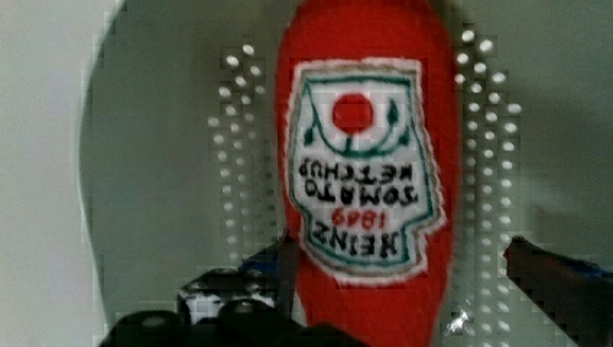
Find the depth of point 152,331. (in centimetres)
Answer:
9.2 centimetres.
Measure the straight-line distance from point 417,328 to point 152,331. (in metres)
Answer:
0.096 metres.
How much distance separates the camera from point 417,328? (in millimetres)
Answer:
156 millimetres.
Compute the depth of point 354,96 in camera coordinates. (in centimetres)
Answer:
14.3 centimetres.
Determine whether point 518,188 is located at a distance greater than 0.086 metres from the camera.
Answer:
Yes.
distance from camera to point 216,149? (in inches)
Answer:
7.3 inches.
